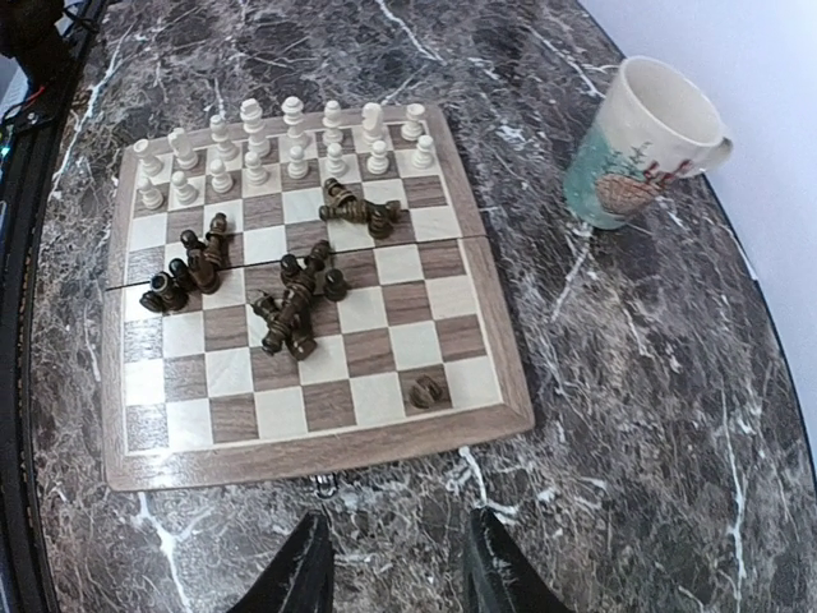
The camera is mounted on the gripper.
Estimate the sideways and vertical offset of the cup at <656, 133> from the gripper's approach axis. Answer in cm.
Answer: 17.3 centimetres right, 8.8 centimetres up.
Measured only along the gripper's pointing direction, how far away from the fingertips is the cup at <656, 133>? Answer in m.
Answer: 0.207 metres.
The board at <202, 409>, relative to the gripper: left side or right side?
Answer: Left.
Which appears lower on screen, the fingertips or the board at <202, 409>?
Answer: The fingertips.
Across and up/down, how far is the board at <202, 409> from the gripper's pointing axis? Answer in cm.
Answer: 12.4 centimetres left, 8.0 centimetres down.
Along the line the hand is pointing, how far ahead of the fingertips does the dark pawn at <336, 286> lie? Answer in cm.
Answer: 19.2 centimetres.
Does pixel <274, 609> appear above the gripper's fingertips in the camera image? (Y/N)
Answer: N.
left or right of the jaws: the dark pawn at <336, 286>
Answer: Left.
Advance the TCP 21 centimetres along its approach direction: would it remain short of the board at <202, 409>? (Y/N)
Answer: N.
